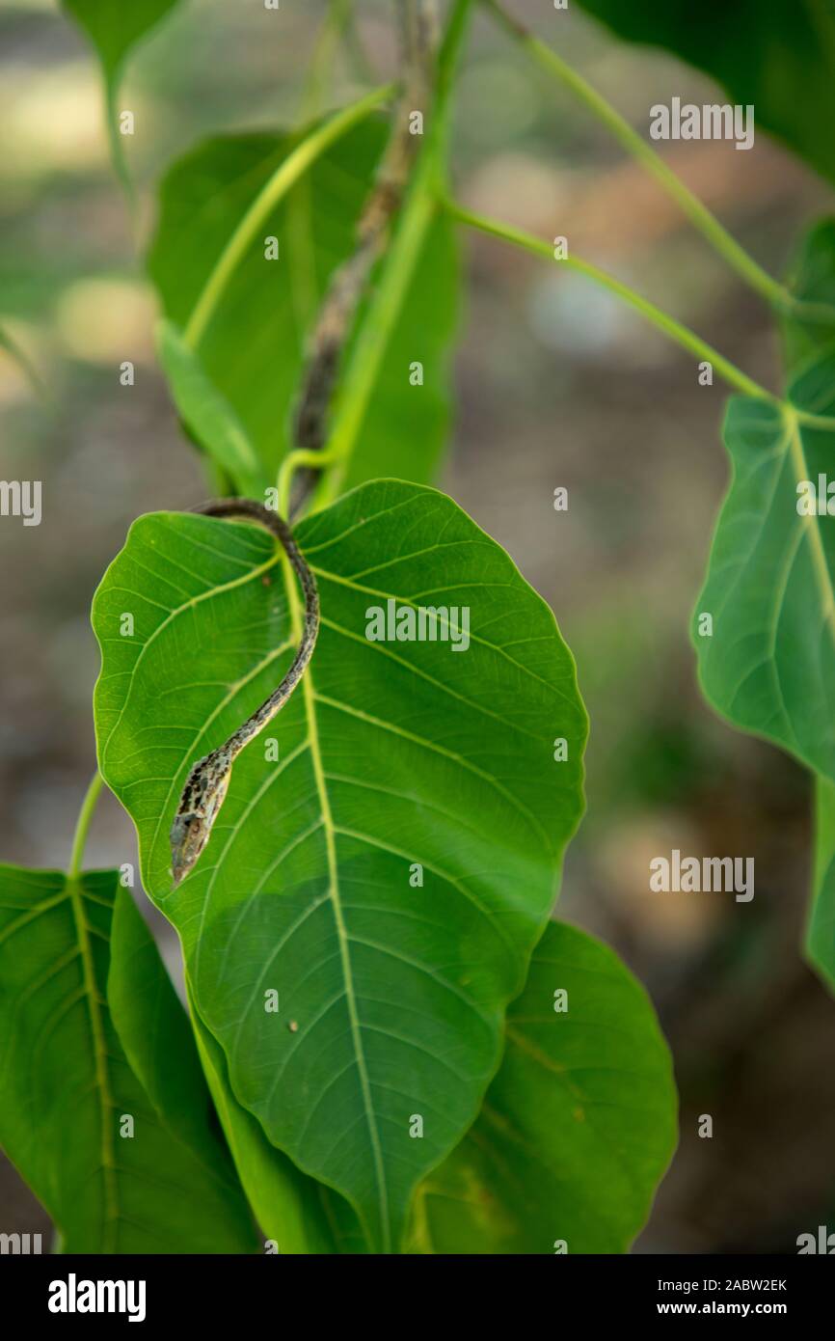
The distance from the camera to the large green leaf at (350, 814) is 280 mm.
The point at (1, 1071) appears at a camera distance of 285 mm.
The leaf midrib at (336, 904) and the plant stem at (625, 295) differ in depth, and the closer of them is the leaf midrib.
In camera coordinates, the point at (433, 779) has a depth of 280 mm.
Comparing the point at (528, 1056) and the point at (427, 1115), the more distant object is the point at (528, 1056).
